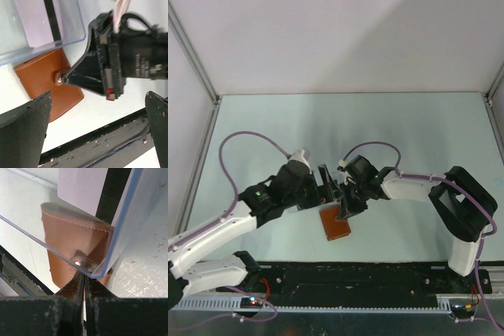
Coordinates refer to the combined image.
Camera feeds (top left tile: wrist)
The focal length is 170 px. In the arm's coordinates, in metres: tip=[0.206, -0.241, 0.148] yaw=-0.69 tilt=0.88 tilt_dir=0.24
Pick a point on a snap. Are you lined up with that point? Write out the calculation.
Snap: pixel (59, 79)
Spot straight below the gripper: (48, 73)
Offset right in the image ≈ 0.015 m
Offset up in the image ≈ -0.011 m
Image right, in the arm's axes = (cos(yaw), sin(yaw)) = (cos(-0.69), sin(-0.69)) = (0.771, -0.637)
Image up, in the arm's axes = (-sin(yaw), cos(yaw)) = (0.637, 0.771)
Move = offset right × image right + offset up × image up = 0.015 × (0.771, -0.637) + (-0.011) × (0.637, 0.771) = (0.005, -0.018) m
New position = tip + move = (0.206, -0.241) + (0.005, -0.018) = (0.211, -0.259) m
Distance to move = √(0.005² + (-0.018)²) = 0.019 m
Lined up (within 0.02 m)? 0.019 < 0.02, so yes
